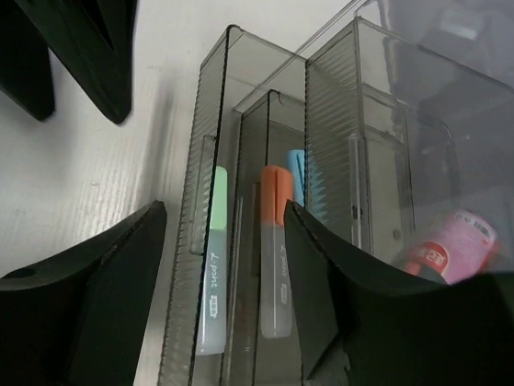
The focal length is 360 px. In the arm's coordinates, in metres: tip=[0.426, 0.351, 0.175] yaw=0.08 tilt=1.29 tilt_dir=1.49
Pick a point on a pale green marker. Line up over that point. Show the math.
Pale green marker: pixel (211, 340)
Spot straight below the gripper: (132, 252)
Gap right in the image ≈ 0.037 m
Gap up in the image ≈ -0.057 m
Image right, in the arm's axes = (cos(yaw), sin(yaw)) = (cos(0.08), sin(0.08)) = (0.997, 0.080)
Image up, in the arm's axes = (-sin(yaw), cos(yaw)) = (-0.080, 0.997)
Move = gap right × image right + gap up × image up = 0.037 × (0.997, 0.080) + (-0.057) × (-0.080, 0.997) = (0.041, -0.054) m
Goal = tip + move = (0.426, 0.351) + (0.041, -0.054) = (0.467, 0.297) m
Distance to move = √(0.041² + (-0.054)²) = 0.068 m
Lined up before the move (within 0.02 m)? 0.068 ≥ 0.02, so no
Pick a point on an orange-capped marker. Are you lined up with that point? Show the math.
Orange-capped marker: pixel (274, 305)
Spot straight below the gripper: (132, 252)
Gap right in the image ≈ 0.074 m
Gap up in the image ≈ -0.037 m
Image right, in the arm's axes = (cos(yaw), sin(yaw)) = (cos(0.08), sin(0.08)) = (0.997, 0.080)
Image up, in the arm's axes = (-sin(yaw), cos(yaw)) = (-0.080, 0.997)
Move = gap right × image right + gap up × image up = 0.074 × (0.997, 0.080) + (-0.037) × (-0.080, 0.997) = (0.077, -0.031) m
Goal = tip + move = (0.426, 0.351) + (0.077, -0.031) = (0.503, 0.320) m
Distance to move = √(0.077² + (-0.031)²) = 0.083 m
Lined up (within 0.02 m)? 0.083 ≥ 0.02, so no
